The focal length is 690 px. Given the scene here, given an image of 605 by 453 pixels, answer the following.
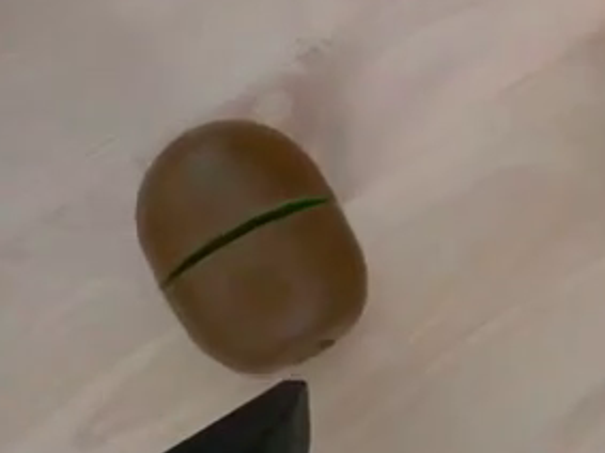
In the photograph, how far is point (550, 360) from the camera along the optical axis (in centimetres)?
20.6

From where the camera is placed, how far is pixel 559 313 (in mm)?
208

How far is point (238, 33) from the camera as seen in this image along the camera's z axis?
218 mm

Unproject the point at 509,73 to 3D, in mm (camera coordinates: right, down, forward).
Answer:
(66, -48, 217)

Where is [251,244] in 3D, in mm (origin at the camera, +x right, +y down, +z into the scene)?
(-11, 4, 164)

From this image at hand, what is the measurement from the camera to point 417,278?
20.9cm

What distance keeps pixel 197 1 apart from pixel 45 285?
0.310ft

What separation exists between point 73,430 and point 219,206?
0.283ft

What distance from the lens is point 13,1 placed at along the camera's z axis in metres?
0.218

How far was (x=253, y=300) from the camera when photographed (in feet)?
0.536

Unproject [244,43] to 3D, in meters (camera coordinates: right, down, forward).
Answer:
(-0.016, -0.054, 0.217)

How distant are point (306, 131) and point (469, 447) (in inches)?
4.26

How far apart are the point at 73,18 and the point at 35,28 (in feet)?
0.037

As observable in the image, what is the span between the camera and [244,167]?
0.561 feet

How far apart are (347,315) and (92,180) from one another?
8.9cm

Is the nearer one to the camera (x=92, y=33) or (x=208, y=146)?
(x=208, y=146)

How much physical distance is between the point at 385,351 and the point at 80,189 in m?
0.101

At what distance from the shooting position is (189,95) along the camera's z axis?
0.706 ft

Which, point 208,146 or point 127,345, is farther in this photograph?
point 127,345

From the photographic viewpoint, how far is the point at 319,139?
0.214 m
